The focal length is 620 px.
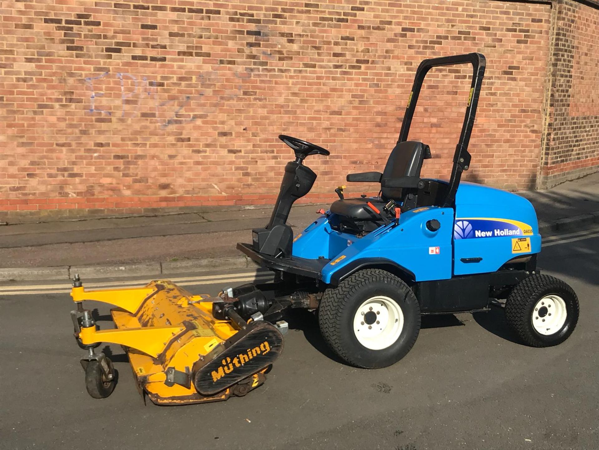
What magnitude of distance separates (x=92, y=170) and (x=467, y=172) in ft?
21.8

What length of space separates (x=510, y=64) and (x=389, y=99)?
2.44m

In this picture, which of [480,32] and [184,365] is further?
[480,32]

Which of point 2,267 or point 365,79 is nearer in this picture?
point 2,267

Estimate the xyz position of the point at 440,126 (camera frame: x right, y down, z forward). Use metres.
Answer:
(2.50, -1.75, 10.93)

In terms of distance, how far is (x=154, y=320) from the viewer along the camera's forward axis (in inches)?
177

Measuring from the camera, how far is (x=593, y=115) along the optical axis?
513 inches

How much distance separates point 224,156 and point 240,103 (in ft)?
2.88

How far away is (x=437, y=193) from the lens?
5055 mm

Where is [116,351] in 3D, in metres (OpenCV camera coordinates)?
(-1.46, 1.01, 4.93)

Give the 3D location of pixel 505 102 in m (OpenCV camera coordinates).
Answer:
(3.75, -2.23, 11.21)

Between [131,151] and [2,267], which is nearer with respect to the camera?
[2,267]

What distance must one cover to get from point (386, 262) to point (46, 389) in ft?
8.55

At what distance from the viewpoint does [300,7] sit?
32.2 ft

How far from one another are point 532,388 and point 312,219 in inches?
215

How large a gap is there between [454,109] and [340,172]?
2.37m

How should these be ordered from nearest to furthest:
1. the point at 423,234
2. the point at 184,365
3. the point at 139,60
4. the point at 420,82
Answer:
the point at 184,365, the point at 423,234, the point at 420,82, the point at 139,60

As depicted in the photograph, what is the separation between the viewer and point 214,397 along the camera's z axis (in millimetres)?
3975

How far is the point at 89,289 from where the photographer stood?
671 centimetres

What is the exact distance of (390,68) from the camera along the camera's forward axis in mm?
10445

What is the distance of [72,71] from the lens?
9156 mm

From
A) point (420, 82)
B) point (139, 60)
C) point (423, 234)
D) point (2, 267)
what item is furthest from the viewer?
point (139, 60)

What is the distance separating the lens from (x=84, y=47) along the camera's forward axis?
9125mm
